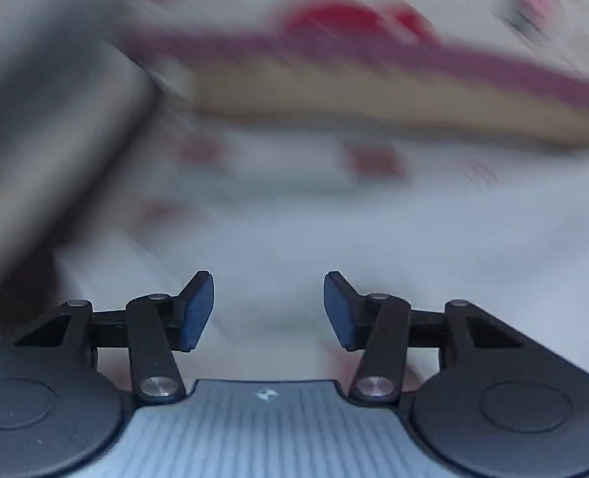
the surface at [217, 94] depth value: 0.46m.
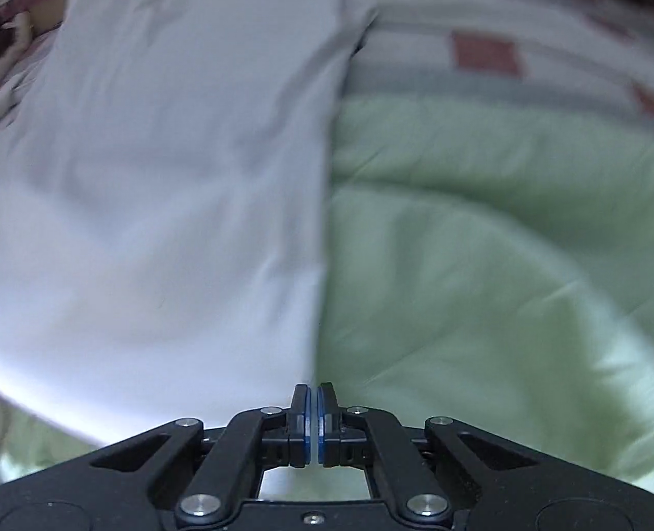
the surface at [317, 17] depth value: 0.36m.
